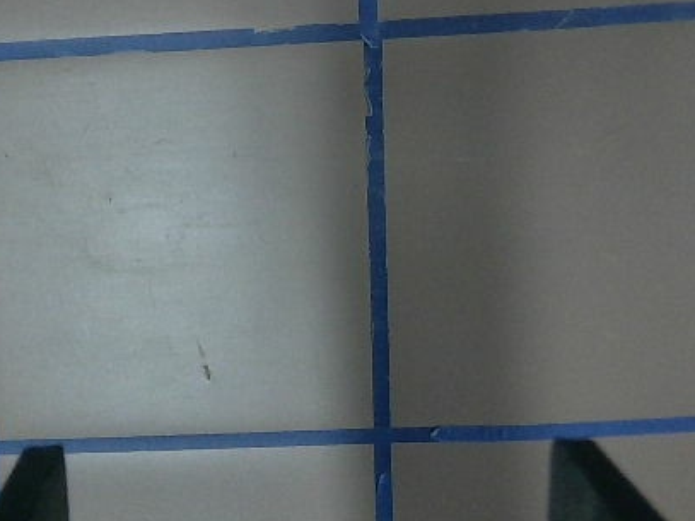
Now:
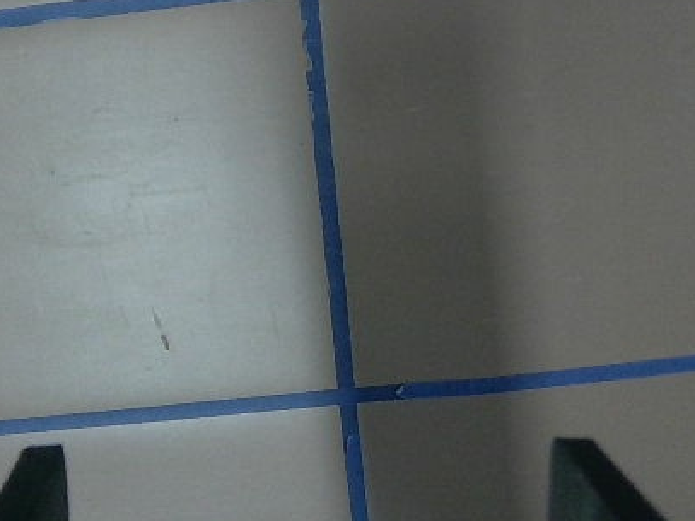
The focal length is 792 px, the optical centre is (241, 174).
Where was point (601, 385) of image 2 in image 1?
[632, 438]
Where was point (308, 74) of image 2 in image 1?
[367, 119]
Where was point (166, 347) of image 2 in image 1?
[208, 377]
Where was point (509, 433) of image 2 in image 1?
[539, 480]
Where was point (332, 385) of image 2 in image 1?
[368, 423]
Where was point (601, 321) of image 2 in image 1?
[635, 376]
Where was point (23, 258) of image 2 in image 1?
[74, 281]
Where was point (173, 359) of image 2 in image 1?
[214, 389]
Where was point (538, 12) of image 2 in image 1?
[594, 74]
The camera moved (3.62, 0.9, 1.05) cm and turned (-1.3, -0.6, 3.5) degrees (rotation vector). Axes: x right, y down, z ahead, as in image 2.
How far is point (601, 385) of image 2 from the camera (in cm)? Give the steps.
Match in image 1: (632, 438)
Lens distortion: small
Corrected for the turn = (632, 438) rotated by (1.3, 0.6, -3.5) degrees = (654, 395)
Parallax in x = 654 - 601 = 53 px
Pixels from centre = 654 - 241 = 413 px
Depth = (focal length · move right - pixels from centre · move ahead) / parallax = (792 · 3.62 - 413 · 1.05) / 53 = (2867.04 - 433.65) / 53 = 2433.39 / 53 = 45.9 cm
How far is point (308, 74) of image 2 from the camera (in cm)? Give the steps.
Match in image 1: (367, 119)
Lens distortion: small
Corrected for the turn = (367, 119) rotated by (1.3, 0.6, -3.5) degrees = (372, 93)
Parallax in x = 372 - 308 = 64 px
Pixels from centre = 372 - 241 = 131 px
Depth = (focal length · move right - pixels from centre · move ahead) / parallax = (792 · 3.62 - 131 · 1.05) / 64 = (2867.04 - 137.55) / 64 = 2729.49 / 64 = 42.6 cm
